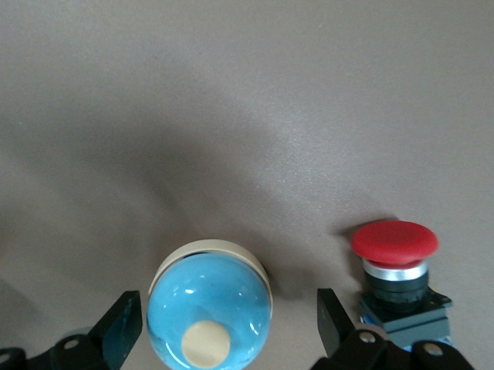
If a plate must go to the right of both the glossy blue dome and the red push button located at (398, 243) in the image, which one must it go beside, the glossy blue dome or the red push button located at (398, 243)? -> The red push button
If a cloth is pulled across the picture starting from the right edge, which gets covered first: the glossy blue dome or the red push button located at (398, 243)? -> The red push button
